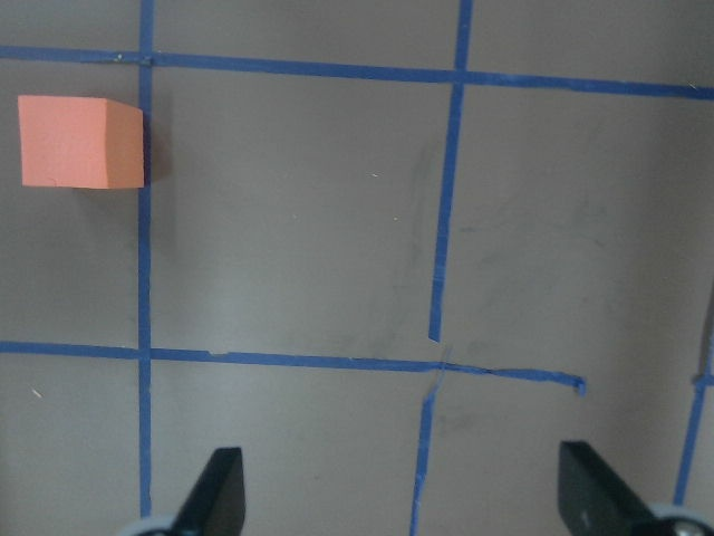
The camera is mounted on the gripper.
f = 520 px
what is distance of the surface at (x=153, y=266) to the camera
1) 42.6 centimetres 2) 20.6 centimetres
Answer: 1
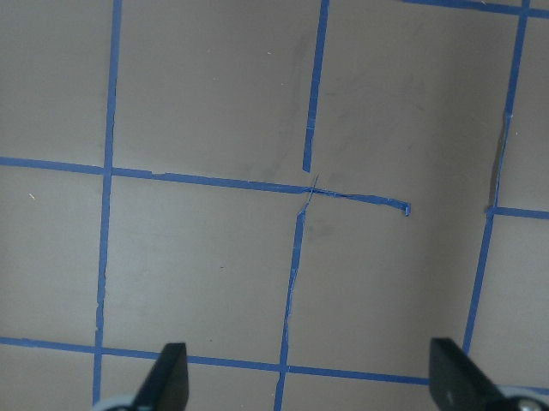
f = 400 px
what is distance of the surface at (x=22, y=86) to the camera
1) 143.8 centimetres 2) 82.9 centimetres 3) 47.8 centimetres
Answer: 3
